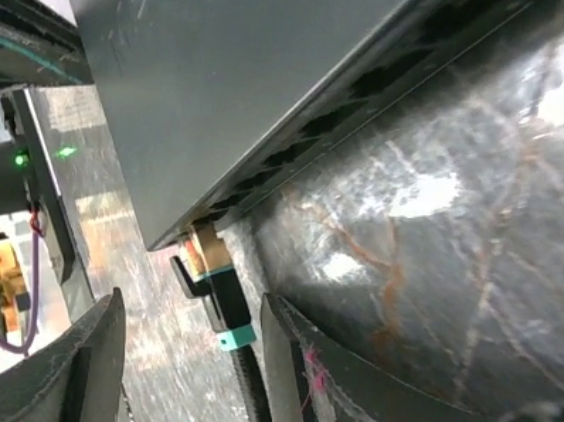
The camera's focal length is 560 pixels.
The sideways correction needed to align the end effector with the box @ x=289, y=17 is 1.4 centimeters to the right.
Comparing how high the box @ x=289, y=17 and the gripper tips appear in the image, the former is higher.
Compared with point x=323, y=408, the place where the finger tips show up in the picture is higher.
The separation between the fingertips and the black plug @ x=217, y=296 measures 0.7 centimeters.
